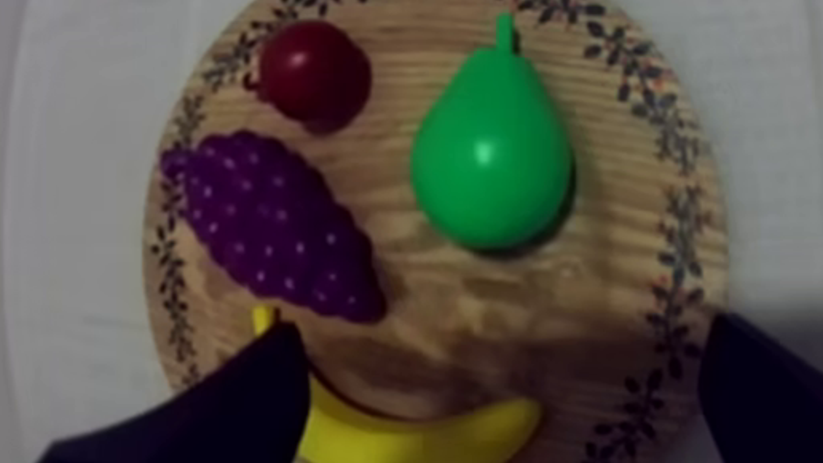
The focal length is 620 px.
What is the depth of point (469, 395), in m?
0.29
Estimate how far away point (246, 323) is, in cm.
32.5
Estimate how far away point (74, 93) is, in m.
0.38
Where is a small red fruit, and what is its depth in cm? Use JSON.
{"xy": [315, 69], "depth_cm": 27.6}
